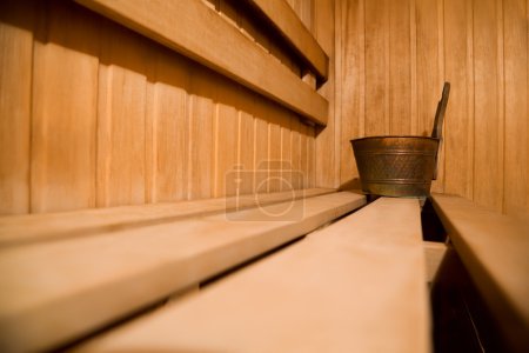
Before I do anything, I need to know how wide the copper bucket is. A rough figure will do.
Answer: 21 centimeters.
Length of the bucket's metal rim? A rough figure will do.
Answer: 25 centimeters.
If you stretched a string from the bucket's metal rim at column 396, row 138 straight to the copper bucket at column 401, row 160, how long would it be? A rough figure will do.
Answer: 7 centimeters.
